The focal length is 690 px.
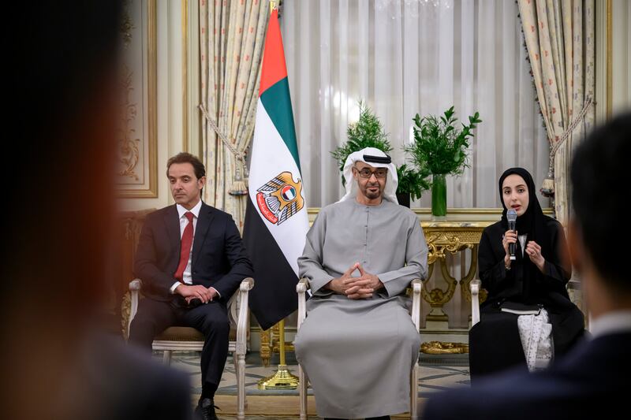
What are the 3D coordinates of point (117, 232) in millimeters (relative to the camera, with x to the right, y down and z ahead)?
(-83, 9, 290)

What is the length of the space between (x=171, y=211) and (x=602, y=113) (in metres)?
3.80

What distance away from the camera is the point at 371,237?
459 cm

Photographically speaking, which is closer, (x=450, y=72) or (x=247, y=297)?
(x=247, y=297)

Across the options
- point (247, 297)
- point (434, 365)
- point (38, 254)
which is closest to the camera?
point (38, 254)

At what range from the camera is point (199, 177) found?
4648 millimetres

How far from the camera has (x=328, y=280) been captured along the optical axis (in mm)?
4379

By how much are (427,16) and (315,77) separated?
1160 mm

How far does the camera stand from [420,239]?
4570mm

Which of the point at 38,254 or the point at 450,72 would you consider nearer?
the point at 38,254

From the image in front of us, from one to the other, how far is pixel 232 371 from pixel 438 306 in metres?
1.90

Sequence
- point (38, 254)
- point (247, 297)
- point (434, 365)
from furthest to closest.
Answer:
point (434, 365) > point (247, 297) > point (38, 254)

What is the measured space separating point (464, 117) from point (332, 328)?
9.69 feet

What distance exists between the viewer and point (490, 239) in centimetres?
451

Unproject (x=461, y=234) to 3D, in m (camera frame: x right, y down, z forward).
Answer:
(1.16, 0.19, 5.51)

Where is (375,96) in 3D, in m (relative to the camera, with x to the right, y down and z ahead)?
(0.55, -1.04, 6.36)

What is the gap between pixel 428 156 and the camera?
226 inches

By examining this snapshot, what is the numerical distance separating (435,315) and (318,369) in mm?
2442

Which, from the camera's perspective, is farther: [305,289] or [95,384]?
[305,289]

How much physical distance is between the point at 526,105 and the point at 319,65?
191cm

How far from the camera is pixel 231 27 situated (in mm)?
6176

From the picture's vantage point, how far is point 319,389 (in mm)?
4000

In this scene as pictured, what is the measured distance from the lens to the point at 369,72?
638 cm
